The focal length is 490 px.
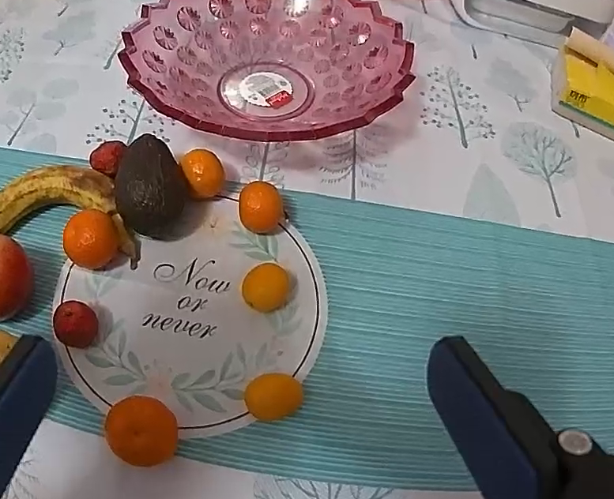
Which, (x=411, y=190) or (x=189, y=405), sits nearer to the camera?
(x=189, y=405)

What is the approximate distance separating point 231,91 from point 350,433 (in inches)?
13.32

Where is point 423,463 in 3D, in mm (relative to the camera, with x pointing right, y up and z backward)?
(83, -146, -303)

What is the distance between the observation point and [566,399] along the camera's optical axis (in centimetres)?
33.3

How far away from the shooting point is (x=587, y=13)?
0.516m

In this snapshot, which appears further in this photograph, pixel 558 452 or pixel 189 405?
pixel 189 405

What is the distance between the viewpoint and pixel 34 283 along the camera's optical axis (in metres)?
0.335

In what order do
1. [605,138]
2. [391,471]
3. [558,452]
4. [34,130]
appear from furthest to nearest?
[605,138], [34,130], [391,471], [558,452]

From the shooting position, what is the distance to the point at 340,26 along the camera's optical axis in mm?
486

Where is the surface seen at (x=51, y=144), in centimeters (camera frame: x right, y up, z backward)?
(-24.3, 9.8, -40.8)

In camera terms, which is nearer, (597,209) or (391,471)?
(391,471)

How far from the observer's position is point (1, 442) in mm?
70

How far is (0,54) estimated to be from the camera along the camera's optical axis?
475 millimetres

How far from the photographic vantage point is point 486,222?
41.4 centimetres

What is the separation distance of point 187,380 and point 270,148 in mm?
222

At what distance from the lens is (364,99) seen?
427 millimetres

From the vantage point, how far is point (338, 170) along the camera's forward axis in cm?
42.6

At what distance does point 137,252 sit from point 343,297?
0.161m

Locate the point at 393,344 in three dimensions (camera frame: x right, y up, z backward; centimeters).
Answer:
(6.4, -7.0, -34.6)

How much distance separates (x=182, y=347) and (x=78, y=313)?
0.076m

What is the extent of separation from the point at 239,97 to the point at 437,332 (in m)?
0.292

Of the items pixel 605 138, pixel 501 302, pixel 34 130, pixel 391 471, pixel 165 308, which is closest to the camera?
pixel 391 471

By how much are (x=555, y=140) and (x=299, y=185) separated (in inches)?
12.00
